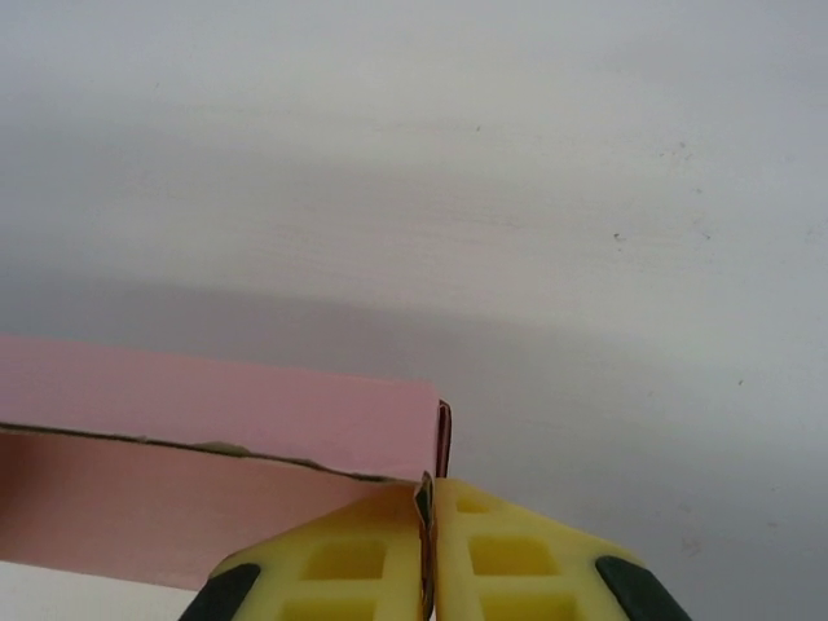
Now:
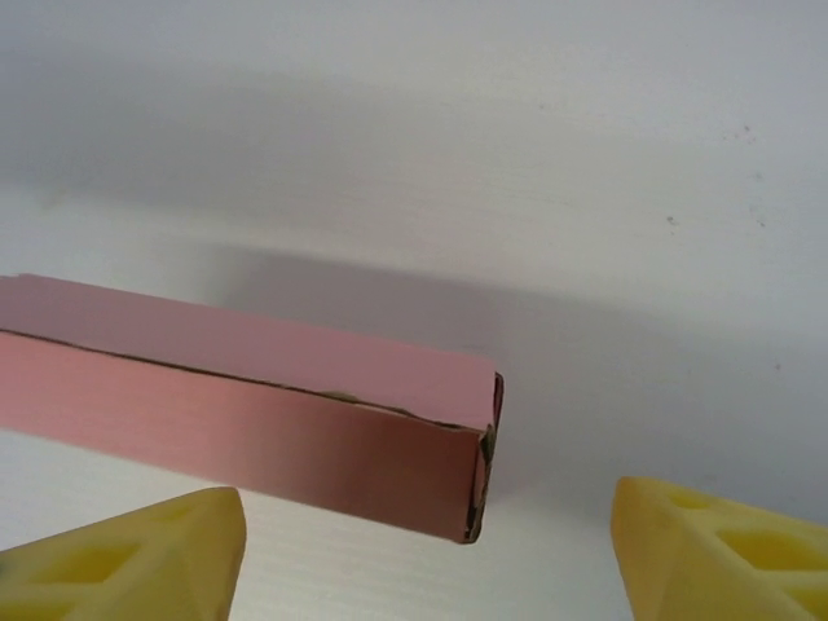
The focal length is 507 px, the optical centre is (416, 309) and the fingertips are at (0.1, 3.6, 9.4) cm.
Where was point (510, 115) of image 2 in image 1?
[446, 139]
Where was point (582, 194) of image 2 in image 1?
[526, 214]
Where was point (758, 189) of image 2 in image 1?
[700, 203]
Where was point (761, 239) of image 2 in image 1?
[707, 252]
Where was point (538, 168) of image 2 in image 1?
[479, 190]
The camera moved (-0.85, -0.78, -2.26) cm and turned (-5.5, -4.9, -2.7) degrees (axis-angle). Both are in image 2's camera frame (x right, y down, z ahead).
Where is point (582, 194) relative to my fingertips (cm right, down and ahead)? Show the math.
In image 1: (526, 214)
Lens distortion: small
Without the rotation = (526, 214) rotated by (5.5, 4.9, 2.7) degrees = (581, 166)
Parallax in y = 166 - 194 = -28 px
Pixels from centre = 166 - 309 = -143 px
Depth = (focal length * move down - pixels from centre * move ahead) / parallax = (507 * (-0.78) - (-143) * (-2.26)) / (-28) = (-395.46 - 323.18) / (-28) = -718.64 / (-28) = 25.7 cm
Right of the camera = (x - centre x) * depth / focal length = (582 - 416) * 25.7 / 507 = 8.4 cm
Down from the camera = (y - centre y) * depth / focal length = (194 - 309) * 25.7 / 507 = -5.8 cm
From the fingertips = (right, down, depth) - fingertips = (8.4, -5.8, 25.7) - (0.1, 3.6, 9.4) = (8.3, -9.4, 16.3) cm
Would closing now pinch that exact spot? no
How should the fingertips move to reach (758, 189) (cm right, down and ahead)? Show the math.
In image 1: (700, 203)
Lens distortion: small
Without the rotation = (700, 203) rotated by (5.5, 4.9, 2.7) degrees = (775, 159)
Parallax in y = 159 - 189 = -30 px
Pixels from centre = 159 - 309 = -150 px
Depth = (focal length * move down - pixels from centre * move ahead) / parallax = (507 * (-0.78) - (-150) * (-2.26)) / (-30) = (-395.46 - 339) / (-30) = -734.46 / (-30) = 24.5 cm
Right of the camera: about 16.7 cm
Down from the camera: about -5.9 cm
From the fingertips = (right, down, depth) - fingertips = (16.7, -5.9, 24.5) - (0.1, 3.6, 9.4) = (16.6, -9.5, 15.1) cm
Would closing now pinch that exact spot? no
